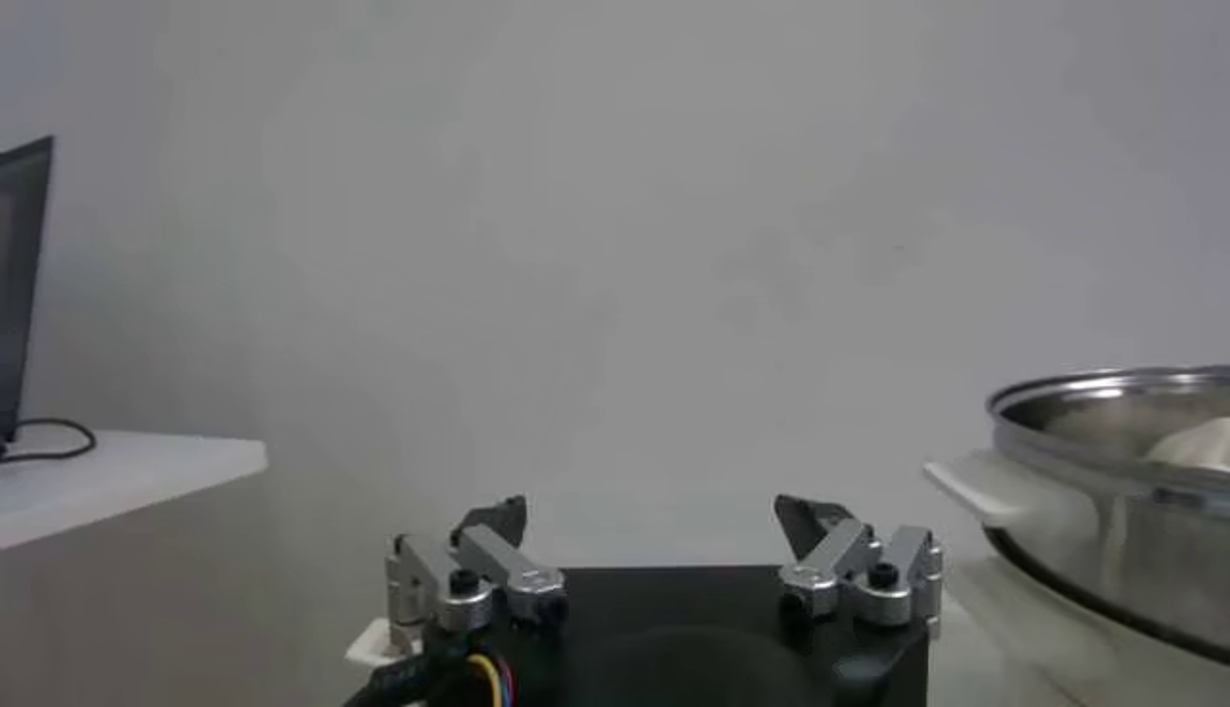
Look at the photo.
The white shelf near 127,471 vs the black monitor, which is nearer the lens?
Pretty sure it's the white shelf.
